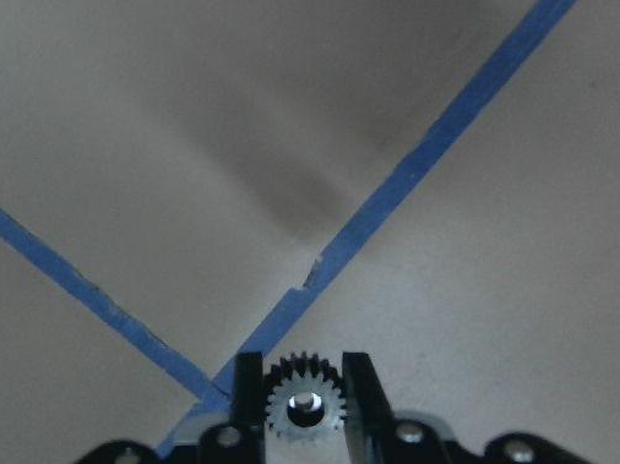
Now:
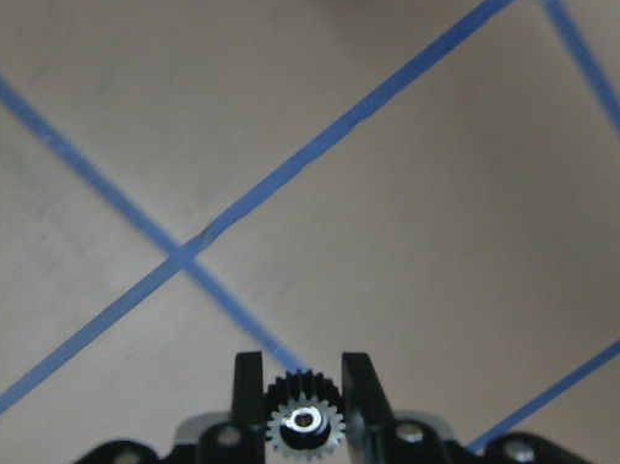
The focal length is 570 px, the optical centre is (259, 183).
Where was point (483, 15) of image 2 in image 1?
out of view
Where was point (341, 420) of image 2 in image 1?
on the gripper
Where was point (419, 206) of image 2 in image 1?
out of view
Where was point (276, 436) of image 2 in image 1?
on the gripper
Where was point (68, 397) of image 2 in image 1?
[498, 172]
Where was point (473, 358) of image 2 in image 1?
out of view
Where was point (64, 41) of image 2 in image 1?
out of view
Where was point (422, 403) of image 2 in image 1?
out of view
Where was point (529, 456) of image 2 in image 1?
on the gripper
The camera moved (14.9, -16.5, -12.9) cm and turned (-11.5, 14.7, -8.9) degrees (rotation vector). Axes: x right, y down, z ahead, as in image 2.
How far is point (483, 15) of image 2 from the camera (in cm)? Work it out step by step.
Match in image 1: out of view, so can't triangulate
Depth by eye: about 29.0 cm
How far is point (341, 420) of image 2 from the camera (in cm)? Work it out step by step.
Match in image 1: it moves with the camera, so can't triangulate
Depth by eye: about 12.2 cm
